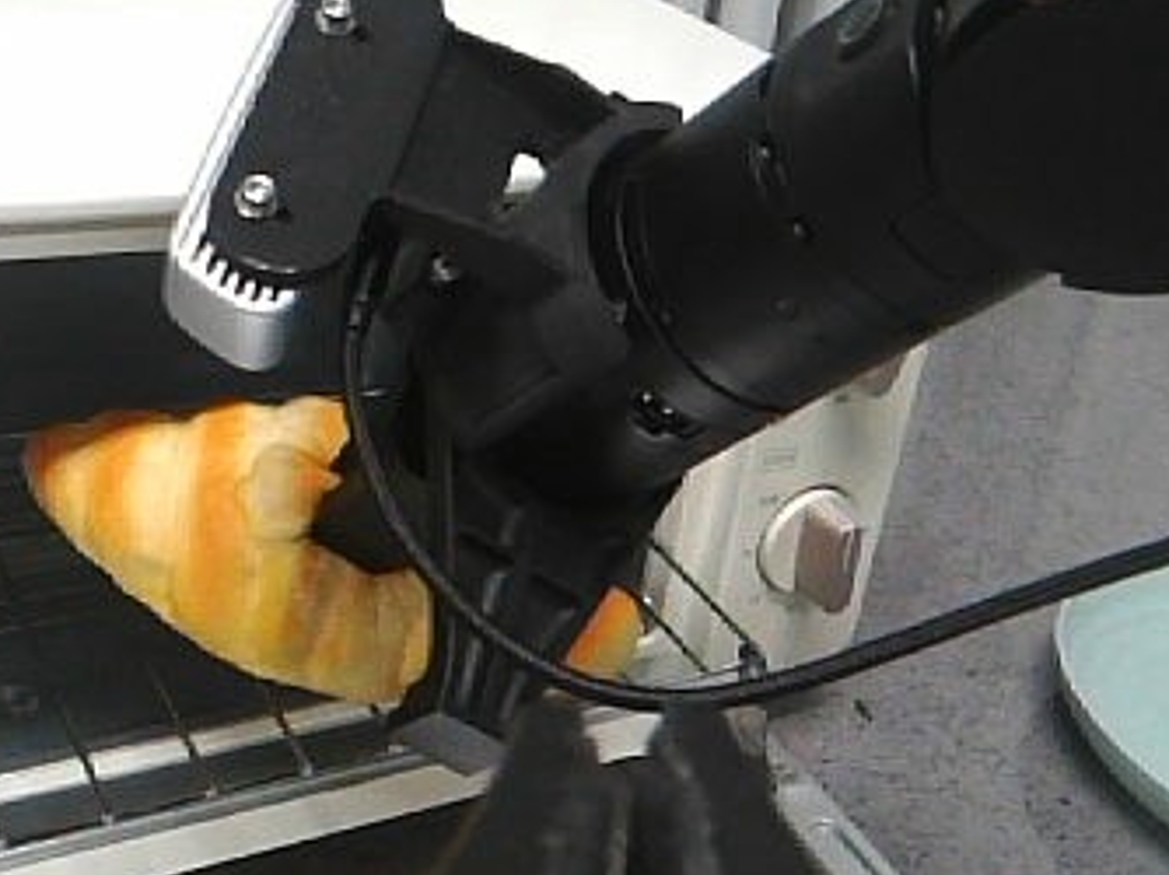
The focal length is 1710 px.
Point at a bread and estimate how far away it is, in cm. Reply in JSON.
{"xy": [194, 505], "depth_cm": 41.1}
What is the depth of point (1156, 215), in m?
0.242
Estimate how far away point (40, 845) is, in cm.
41.0
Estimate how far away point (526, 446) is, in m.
0.322
